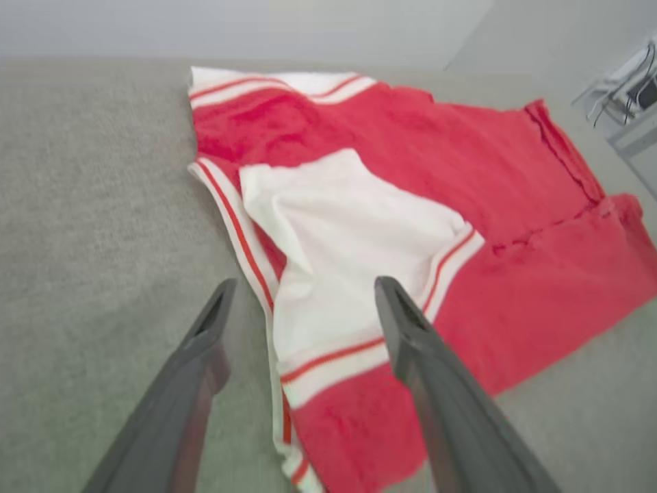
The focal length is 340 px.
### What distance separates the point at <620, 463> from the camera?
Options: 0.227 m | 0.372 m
0.227 m

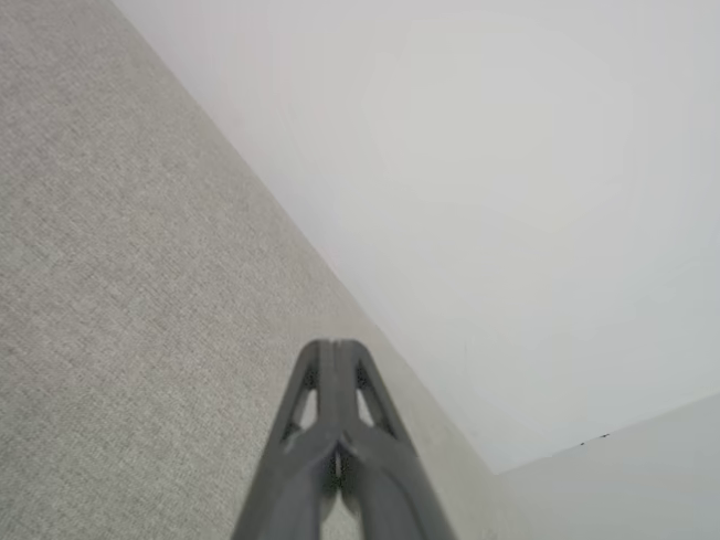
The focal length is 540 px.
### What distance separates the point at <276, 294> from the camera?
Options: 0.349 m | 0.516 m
0.349 m

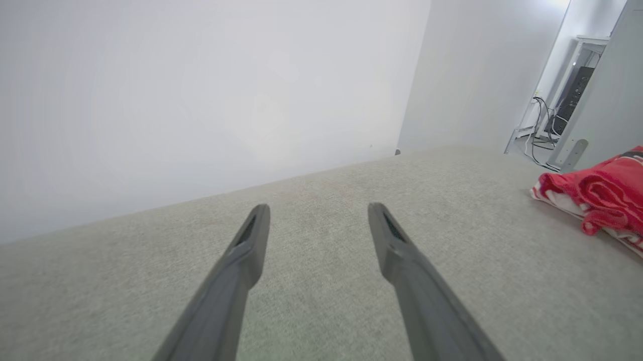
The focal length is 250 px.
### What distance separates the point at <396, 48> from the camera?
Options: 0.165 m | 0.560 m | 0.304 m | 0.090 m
0.560 m

